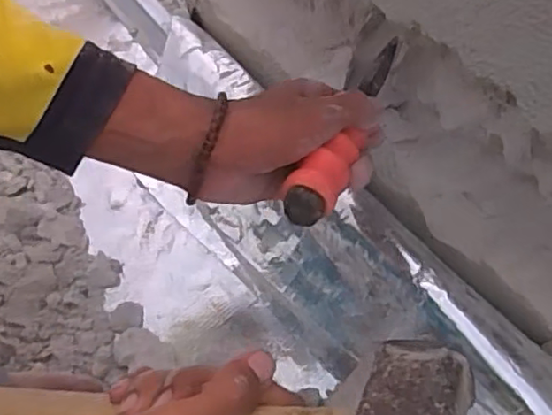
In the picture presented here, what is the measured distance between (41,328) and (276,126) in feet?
1.049

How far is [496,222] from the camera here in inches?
17.13

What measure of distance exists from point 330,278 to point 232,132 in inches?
6.81

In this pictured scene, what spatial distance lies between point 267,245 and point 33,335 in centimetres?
21.7

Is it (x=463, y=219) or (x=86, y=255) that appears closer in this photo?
(x=463, y=219)

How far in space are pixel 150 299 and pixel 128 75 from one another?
9.93 inches

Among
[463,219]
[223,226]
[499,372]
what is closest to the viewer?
[499,372]

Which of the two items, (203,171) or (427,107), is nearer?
(203,171)

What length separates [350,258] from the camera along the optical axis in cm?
45.8

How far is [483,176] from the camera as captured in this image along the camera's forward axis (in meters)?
0.450

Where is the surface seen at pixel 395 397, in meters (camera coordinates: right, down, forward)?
(0.050, 0.079, 0.259)

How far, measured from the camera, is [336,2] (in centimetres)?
52.4

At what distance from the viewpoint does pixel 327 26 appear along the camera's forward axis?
0.541m

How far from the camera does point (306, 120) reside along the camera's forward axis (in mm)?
340

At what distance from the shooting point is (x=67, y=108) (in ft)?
1.080

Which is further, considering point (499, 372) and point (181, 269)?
point (181, 269)

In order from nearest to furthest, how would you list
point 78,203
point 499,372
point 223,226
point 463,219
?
point 499,372
point 463,219
point 223,226
point 78,203

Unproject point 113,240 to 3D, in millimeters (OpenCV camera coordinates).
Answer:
(-148, 30, 566)

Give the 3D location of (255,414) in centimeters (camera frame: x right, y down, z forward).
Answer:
(-0.9, 9.4, 28.4)

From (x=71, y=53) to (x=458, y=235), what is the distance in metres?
0.288

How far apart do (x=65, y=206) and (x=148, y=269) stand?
0.113 meters

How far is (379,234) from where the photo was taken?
1.426 feet

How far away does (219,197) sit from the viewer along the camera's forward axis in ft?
1.215
